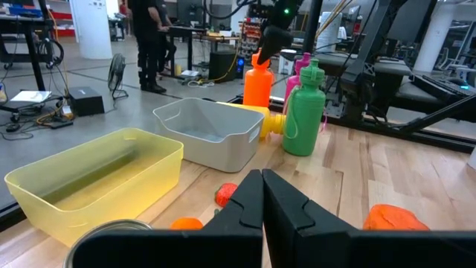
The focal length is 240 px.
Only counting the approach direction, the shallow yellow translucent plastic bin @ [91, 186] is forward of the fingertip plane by 22 cm.
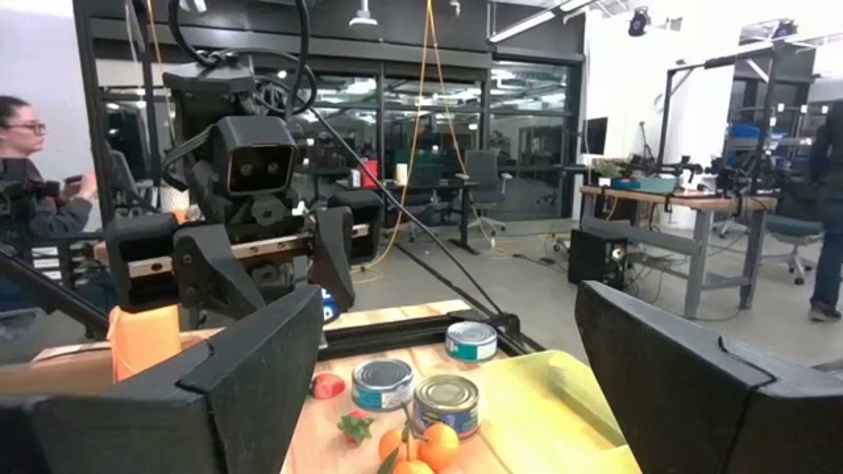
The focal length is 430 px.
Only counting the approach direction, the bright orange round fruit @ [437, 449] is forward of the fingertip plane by 24 cm.
